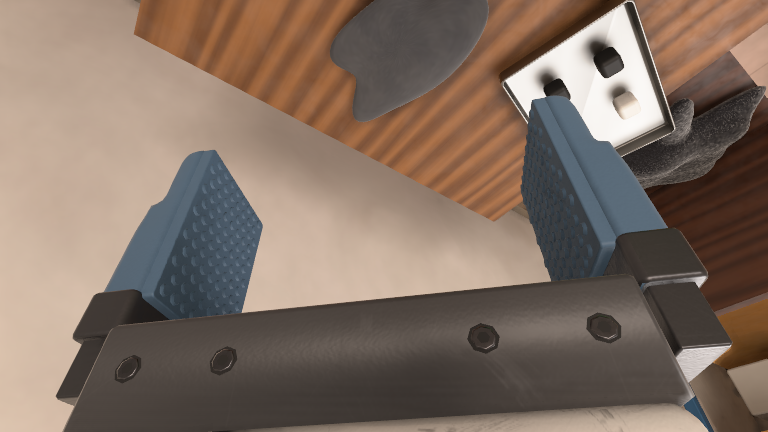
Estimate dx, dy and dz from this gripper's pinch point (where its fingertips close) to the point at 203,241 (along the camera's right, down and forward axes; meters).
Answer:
(-0.048, 0.022, -0.021)

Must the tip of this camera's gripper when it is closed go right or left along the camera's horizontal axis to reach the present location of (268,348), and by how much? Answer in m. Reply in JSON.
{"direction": "left", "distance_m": 0.017}

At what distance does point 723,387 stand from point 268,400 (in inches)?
131.39

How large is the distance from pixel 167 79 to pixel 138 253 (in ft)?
4.279

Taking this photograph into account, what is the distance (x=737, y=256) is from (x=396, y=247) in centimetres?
99.4

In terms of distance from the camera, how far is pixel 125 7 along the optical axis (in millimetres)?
1248

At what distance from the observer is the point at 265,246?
105.1 centimetres

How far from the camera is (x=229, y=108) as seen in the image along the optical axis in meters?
1.267

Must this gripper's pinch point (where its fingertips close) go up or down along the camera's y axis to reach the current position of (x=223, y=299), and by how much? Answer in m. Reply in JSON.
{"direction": "down", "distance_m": 0.040}

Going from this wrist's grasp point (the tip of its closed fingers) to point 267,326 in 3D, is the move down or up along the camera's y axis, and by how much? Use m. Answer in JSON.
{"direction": "down", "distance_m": 0.034}

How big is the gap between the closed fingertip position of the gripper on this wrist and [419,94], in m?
0.627

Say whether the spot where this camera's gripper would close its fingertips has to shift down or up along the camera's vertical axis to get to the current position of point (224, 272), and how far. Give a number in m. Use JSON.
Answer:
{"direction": "down", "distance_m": 0.032}

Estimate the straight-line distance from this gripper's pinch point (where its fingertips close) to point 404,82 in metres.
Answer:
0.605

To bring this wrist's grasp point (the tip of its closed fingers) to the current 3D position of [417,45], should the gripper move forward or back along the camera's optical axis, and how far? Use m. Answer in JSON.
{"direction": "forward", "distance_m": 0.509}

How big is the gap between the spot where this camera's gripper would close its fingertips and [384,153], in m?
0.723

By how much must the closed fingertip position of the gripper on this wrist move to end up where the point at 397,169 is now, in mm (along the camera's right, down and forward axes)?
(32, -89, 748)

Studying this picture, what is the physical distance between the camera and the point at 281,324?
6.9 centimetres

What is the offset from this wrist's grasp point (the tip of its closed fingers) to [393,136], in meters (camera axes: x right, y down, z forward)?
(0.022, -0.149, 0.680)

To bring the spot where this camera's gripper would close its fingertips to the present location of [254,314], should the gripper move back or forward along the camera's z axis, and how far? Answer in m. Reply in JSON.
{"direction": "back", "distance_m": 0.059}

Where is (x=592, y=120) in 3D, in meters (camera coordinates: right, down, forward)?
(0.415, -0.190, 0.783)
